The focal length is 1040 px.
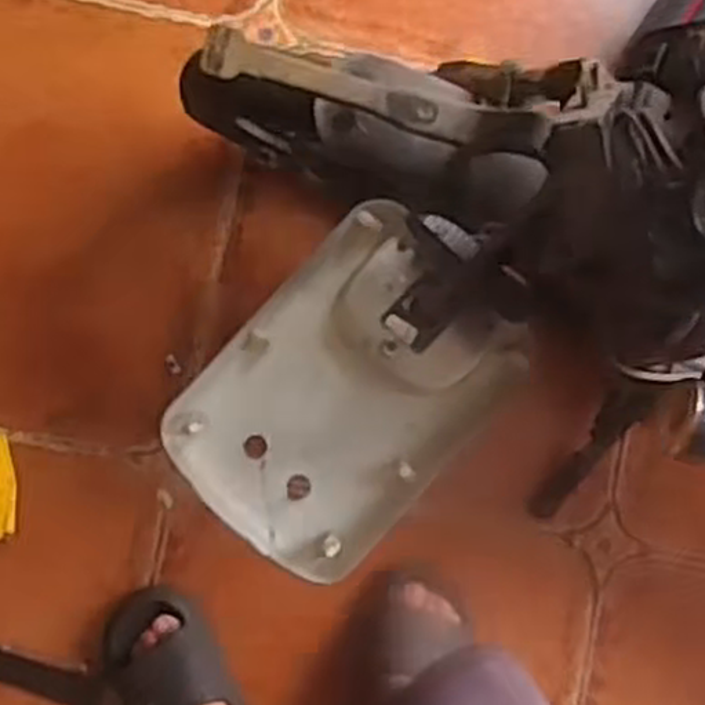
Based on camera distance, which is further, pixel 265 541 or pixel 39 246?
pixel 39 246

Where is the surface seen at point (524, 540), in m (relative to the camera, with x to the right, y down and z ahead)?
(0.197, 0.213, 1.189)

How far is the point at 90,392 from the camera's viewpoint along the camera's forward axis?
1121mm

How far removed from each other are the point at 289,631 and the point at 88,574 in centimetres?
22.5

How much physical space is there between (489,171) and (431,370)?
0.154m

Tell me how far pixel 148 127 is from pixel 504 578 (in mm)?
650

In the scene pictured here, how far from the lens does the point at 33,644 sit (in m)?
1.127

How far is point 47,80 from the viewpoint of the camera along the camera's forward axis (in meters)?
1.141

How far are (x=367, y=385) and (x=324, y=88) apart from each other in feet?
0.714

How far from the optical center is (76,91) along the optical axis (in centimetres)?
114.4

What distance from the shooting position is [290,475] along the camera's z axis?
0.786 m

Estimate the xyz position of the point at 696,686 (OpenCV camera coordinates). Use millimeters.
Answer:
(388, 376, 1183)

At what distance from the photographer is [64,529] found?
113.4cm

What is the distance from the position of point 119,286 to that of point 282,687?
47.1 centimetres

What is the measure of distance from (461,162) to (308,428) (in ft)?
0.762

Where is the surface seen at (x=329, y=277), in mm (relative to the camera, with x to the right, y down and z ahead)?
(-17, -56, 774)

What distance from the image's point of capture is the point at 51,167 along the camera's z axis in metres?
1.157

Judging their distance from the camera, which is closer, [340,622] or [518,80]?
[518,80]

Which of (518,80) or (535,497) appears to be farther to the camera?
(535,497)

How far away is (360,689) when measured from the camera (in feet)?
3.776

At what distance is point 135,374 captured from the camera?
3.696 feet
